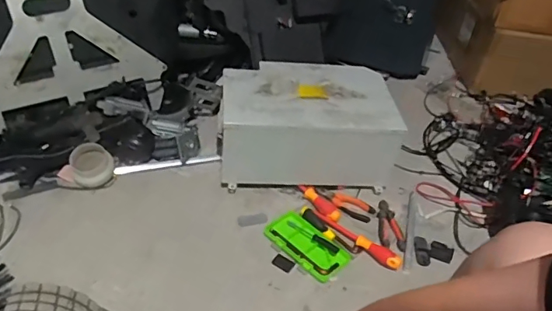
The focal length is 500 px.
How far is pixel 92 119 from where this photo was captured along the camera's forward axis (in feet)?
4.207

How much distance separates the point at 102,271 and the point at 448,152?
0.985 m

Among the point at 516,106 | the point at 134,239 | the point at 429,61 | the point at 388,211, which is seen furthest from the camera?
the point at 429,61

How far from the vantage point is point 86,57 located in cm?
127.7

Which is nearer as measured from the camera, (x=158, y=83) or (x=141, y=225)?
(x=141, y=225)

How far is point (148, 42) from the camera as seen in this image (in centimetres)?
134.2

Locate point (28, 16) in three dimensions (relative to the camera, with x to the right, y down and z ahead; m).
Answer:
(-0.597, -0.335, 1.204)

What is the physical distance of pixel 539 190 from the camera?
126.1cm

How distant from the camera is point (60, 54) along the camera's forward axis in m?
1.251

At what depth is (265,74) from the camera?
129.3cm

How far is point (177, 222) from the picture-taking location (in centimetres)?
114.3

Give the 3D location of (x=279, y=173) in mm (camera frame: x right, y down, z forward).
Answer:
(9, 45, 1228)

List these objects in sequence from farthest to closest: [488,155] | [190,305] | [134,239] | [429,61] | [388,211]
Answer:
[429,61] > [488,155] > [388,211] > [134,239] > [190,305]

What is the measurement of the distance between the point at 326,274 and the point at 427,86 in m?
0.907

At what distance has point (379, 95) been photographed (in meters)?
1.273

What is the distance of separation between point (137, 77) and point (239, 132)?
14.70 inches

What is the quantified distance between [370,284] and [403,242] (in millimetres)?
152

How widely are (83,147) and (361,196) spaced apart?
2.284ft

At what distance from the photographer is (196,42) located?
4.871ft

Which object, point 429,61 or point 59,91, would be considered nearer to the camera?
point 59,91

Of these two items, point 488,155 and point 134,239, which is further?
point 488,155

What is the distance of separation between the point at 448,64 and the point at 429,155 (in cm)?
58.7

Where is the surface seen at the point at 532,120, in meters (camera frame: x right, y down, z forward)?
(0.754, -0.104, 1.466)
